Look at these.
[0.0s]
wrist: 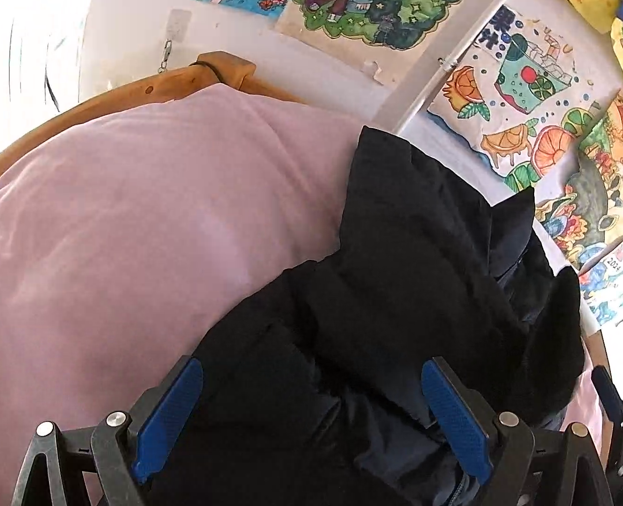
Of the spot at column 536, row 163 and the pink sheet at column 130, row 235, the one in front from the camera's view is the pink sheet at column 130, row 235.
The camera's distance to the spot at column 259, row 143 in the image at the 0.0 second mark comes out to 26.2 centimeters.
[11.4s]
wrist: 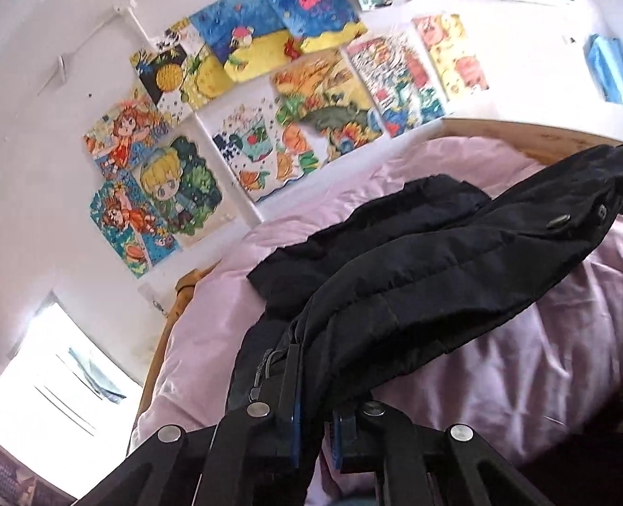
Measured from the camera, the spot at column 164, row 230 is 95.5 centimeters away.
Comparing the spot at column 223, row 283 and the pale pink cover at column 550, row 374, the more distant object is the spot at column 223, row 283.
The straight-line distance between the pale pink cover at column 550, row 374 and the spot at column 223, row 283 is 69.6 centimeters.
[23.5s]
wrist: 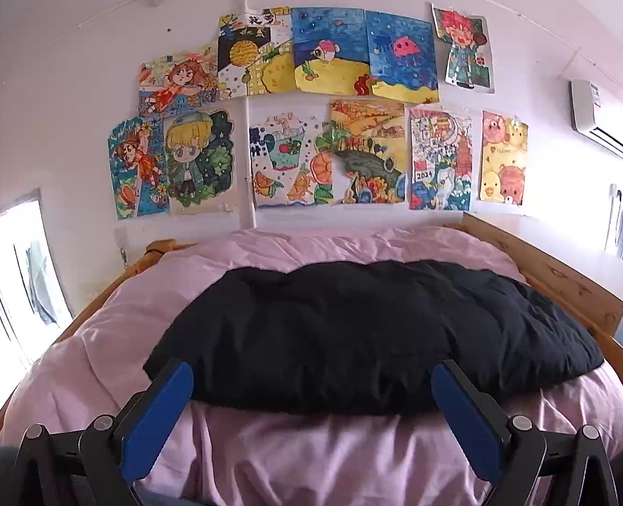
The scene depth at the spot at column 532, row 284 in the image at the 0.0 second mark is 34.7 centimeters.
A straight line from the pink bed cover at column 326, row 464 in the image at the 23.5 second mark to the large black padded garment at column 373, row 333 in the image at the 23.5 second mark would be 12.6 centimeters long.
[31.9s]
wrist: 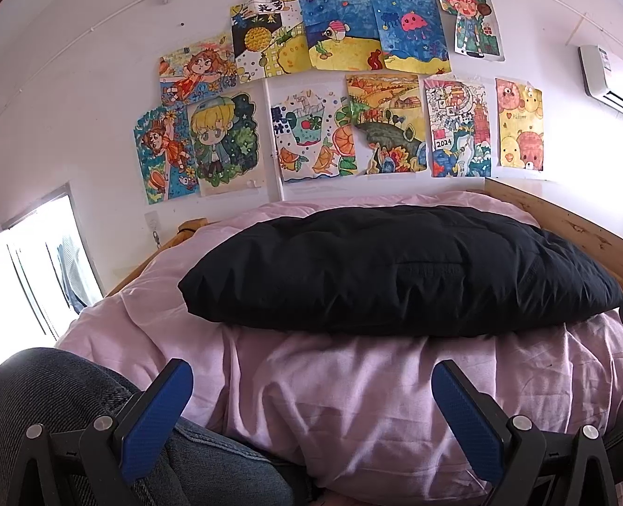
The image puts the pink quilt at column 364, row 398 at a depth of 22.6 centimeters.
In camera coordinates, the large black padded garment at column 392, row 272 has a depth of 22.7 centimeters.
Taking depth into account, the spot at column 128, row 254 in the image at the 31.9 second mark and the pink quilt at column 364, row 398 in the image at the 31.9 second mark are 127.9 centimeters apart.
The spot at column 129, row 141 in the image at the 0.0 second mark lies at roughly 18.5 centimeters from the camera.
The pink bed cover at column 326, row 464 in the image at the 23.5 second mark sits 20.2 centimeters from the camera.
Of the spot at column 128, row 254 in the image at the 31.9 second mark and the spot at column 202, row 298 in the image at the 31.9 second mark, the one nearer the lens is the spot at column 202, row 298 in the image at the 31.9 second mark.
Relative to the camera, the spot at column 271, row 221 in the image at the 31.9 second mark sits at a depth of 41.0 centimeters.
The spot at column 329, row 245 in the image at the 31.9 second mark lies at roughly 25.7 centimeters from the camera.
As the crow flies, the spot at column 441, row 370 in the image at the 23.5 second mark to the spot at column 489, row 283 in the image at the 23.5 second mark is 28.9 centimeters.
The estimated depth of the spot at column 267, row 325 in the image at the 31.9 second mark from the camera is 24.7 centimeters.
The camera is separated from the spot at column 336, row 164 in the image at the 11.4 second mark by 98.2 centimeters.
